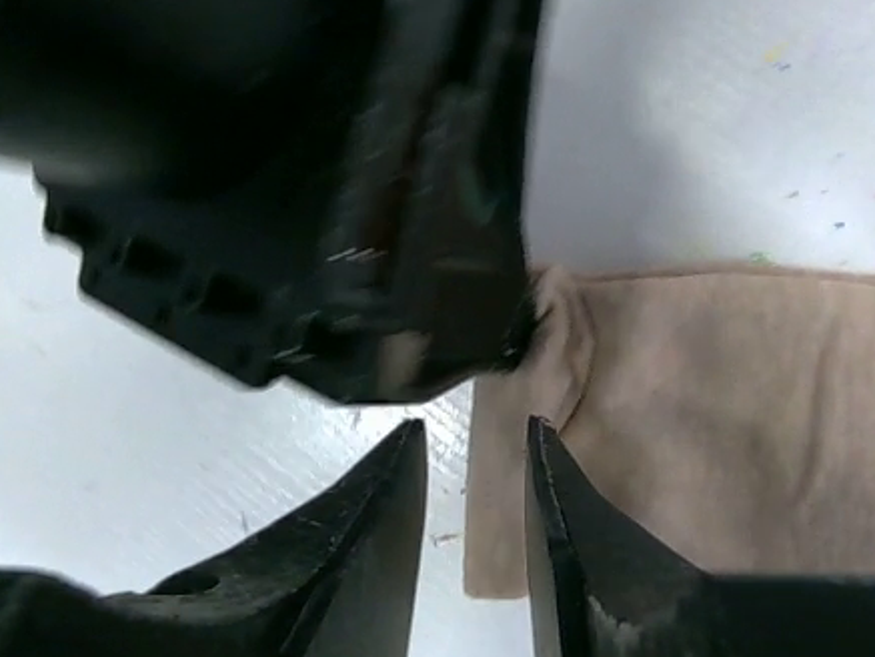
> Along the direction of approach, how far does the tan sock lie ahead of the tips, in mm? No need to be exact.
22
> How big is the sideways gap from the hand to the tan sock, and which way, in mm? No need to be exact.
72 right
